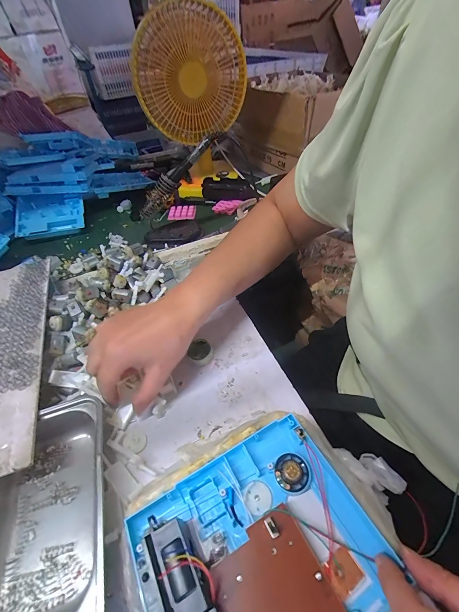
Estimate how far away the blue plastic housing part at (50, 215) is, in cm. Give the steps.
Edges: (15, 218), (84, 215)
Actual span ≈ 14.5 cm
Span in the image = sqrt((84 - 15)^2 + (218 - 215)^2) = 69 px
Focal length ≈ 270 px
Distance = focal length * actual span / span in the image = 270 * 14.5 / 69 = 56.7 cm
